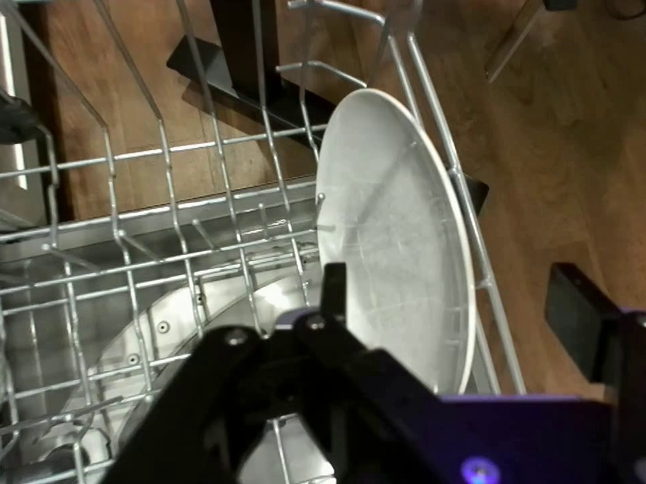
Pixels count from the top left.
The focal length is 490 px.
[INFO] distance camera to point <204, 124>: 104.4 cm
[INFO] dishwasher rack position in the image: <111, 159>
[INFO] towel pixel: no towel in this image
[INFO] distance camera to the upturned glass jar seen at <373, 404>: no upturned glass jar visible
